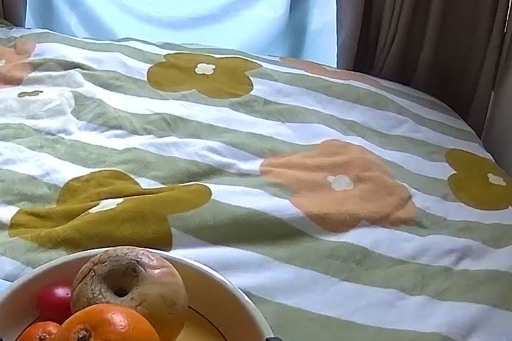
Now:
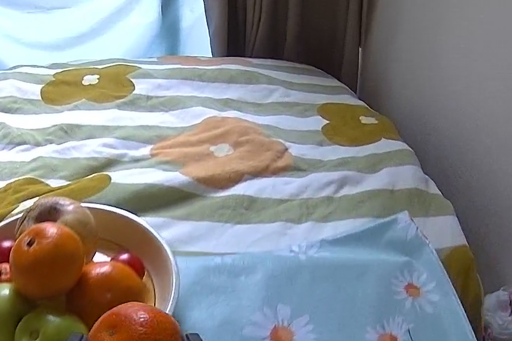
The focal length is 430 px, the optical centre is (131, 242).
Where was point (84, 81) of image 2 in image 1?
[197, 69]
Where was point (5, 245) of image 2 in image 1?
[59, 293]
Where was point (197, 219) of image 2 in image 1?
[301, 265]
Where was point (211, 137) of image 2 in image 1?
[330, 164]
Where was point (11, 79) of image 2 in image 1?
[117, 52]
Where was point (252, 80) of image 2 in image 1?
[379, 105]
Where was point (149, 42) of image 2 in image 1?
[271, 39]
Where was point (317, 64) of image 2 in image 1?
[446, 99]
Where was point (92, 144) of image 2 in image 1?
[196, 145]
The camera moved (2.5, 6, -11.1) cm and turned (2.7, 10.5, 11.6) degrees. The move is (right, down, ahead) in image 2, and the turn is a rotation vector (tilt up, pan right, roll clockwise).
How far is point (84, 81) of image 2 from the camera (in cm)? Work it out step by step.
Same point in image 1: (197, 69)
Lens distortion: too large to triangulate
Estimated depth ≈ 111.6 cm
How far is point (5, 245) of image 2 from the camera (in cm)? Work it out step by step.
Same point in image 1: (59, 293)
Lens distortion: small
Without the rotation = (59, 293) rotated by (-2.7, -10.5, -11.6) degrees = (-11, 339)
Shift in y = 339 - 245 = 94 px
Pixels from centre = 339 - 242 = 97 px
Depth = (focal length * move down - pixels from centre * move ahead) / shift = (430 * 6 - 97 * (-11.1)) / 94 = (2580 - (-1076.7)) / 94 = 3656.7 / 94 = 38.9 cm
